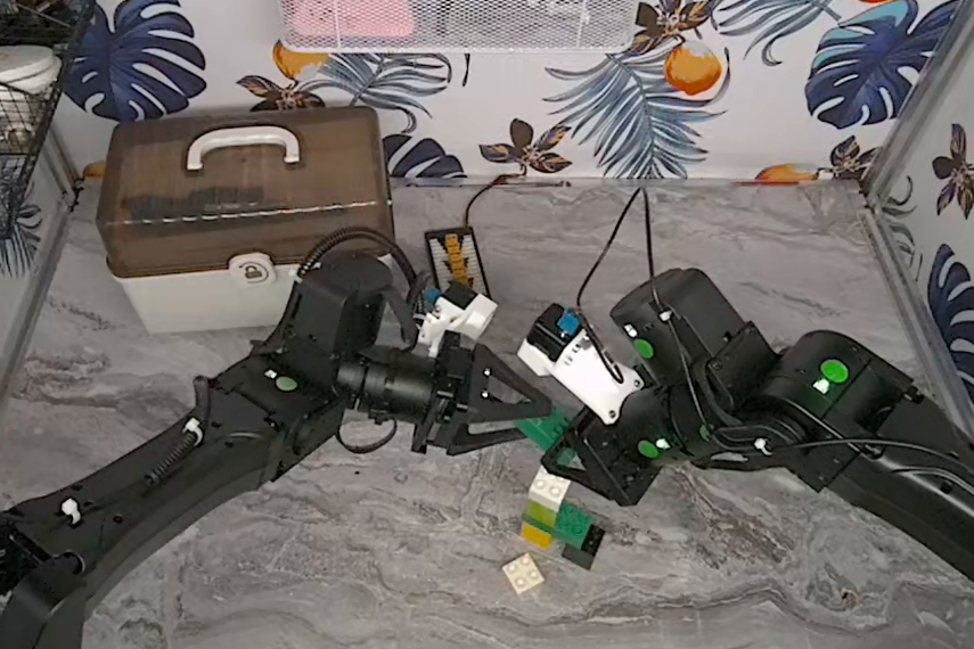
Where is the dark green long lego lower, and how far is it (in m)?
(546, 430), 0.694 m
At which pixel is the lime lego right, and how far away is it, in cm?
(573, 523), 85.8 cm
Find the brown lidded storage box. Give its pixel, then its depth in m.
(215, 216), 0.901 m
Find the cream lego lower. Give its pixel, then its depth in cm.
(523, 574), 86.0 cm
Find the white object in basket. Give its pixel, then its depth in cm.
(5, 81), 81.3 cm
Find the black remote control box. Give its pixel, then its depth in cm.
(456, 256), 112.5 cm
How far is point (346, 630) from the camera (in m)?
0.85
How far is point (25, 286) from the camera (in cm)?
117.1
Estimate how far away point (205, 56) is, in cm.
111.6
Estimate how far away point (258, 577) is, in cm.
88.0
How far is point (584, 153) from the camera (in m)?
1.23
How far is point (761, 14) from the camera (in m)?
1.05
